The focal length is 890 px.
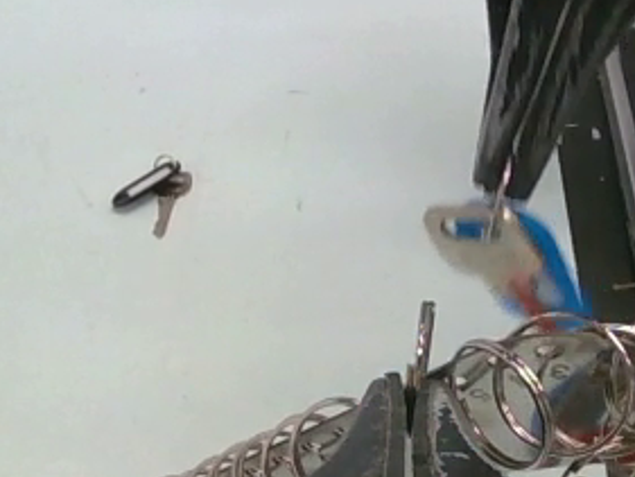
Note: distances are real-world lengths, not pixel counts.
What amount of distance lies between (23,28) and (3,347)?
0.297 m

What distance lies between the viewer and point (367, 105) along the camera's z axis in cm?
60.5

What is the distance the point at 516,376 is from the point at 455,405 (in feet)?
0.043

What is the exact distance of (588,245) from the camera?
20.26 inches

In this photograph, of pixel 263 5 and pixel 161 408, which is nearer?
pixel 161 408

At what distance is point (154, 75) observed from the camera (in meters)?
0.655

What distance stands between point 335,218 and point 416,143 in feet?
0.257

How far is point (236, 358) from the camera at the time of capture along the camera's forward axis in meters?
0.491

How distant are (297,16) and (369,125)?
0.133 meters

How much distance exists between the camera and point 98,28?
2.300ft

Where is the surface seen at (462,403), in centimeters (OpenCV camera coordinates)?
(2.4, 2.7, 14.3)

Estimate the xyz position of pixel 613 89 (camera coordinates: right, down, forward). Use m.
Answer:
(0.196, -0.099, 0.572)

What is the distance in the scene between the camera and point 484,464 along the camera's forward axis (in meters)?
0.104

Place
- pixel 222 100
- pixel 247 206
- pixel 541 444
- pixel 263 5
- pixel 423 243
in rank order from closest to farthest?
pixel 541 444
pixel 423 243
pixel 247 206
pixel 222 100
pixel 263 5

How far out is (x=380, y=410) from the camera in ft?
0.419

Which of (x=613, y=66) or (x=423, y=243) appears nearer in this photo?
(x=423, y=243)

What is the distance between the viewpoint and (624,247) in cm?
51.1

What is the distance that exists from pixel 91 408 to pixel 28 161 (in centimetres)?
20.6

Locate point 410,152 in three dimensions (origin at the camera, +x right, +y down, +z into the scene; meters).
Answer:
(0.061, -0.055, 0.571)

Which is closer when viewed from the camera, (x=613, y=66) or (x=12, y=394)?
(x=12, y=394)

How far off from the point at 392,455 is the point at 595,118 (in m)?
0.511

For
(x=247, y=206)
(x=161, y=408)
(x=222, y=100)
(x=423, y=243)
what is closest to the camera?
(x=161, y=408)

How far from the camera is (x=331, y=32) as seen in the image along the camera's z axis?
0.660 metres
